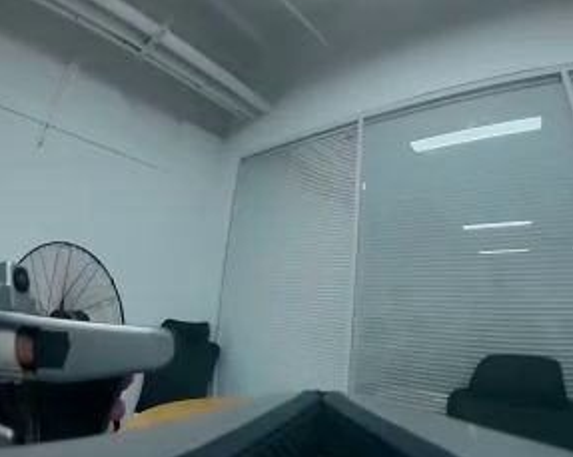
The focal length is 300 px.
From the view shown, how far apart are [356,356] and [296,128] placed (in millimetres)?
1513

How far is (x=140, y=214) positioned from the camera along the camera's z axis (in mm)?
1992

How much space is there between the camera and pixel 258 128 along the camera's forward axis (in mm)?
2375

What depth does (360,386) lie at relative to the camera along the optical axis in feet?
4.23

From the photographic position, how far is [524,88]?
108.7cm

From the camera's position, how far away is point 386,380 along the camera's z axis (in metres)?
1.22

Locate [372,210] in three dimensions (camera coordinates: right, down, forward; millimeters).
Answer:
(438, -95, 1500)

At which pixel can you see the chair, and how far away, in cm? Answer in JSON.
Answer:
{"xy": [516, 398], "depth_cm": 76.4}

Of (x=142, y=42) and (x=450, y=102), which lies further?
(x=142, y=42)

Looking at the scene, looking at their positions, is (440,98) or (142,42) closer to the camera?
(440,98)

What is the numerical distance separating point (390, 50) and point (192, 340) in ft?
7.50

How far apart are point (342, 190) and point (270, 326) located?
2.967 ft

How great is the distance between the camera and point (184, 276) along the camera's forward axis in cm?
213.1

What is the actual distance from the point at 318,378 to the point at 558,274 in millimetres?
1197

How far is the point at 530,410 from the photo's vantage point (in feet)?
2.38

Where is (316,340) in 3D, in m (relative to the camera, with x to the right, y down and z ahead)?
(0.151, 0.586, 1.509)

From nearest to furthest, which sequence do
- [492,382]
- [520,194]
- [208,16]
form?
[492,382]
[520,194]
[208,16]

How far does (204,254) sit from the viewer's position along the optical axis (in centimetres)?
226.7
